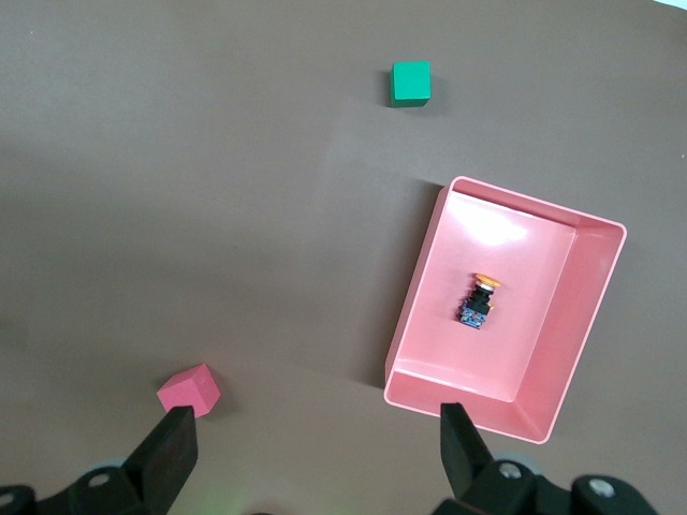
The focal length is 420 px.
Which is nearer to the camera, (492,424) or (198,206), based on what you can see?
(492,424)

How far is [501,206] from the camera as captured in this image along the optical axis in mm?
626

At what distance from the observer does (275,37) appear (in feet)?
1.97

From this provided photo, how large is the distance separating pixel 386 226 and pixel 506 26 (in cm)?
33.5

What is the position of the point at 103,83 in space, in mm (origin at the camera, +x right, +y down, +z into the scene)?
(-360, -262, 611)

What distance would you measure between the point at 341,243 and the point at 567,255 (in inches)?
13.67

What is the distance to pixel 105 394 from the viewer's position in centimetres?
67.6

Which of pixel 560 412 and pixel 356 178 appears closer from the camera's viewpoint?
pixel 356 178

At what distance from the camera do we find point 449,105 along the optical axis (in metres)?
0.61

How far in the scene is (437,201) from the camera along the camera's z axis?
619mm

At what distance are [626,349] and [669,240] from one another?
0.18m

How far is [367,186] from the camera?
628 mm

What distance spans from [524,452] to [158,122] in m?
0.78

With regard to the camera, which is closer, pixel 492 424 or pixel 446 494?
pixel 492 424

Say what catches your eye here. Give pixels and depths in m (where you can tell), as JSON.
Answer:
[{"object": "bin", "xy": [413, 311]}, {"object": "button", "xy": [479, 300], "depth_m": 0.619}]

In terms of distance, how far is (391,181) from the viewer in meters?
0.63

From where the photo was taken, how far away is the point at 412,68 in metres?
0.56

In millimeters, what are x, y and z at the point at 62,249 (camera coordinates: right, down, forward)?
(-443, -15, 644)
